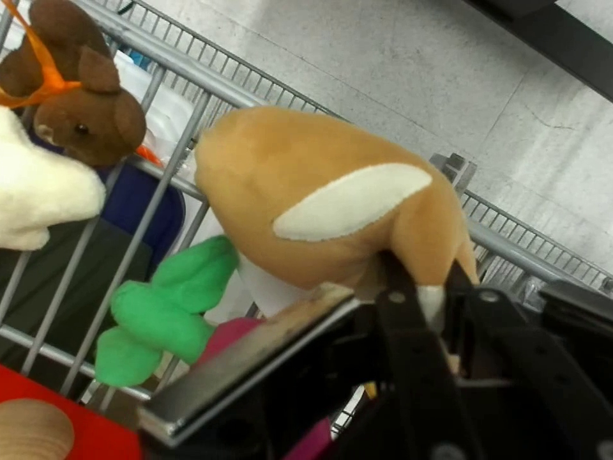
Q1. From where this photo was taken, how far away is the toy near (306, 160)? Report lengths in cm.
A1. 15.1

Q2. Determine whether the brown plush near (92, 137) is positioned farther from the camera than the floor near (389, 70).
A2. Nope

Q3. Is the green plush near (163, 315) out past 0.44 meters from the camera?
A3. Nope

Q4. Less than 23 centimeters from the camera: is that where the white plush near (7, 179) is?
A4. Yep

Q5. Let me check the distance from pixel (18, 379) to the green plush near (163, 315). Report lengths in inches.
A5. 3.2

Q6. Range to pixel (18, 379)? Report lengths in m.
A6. 0.222

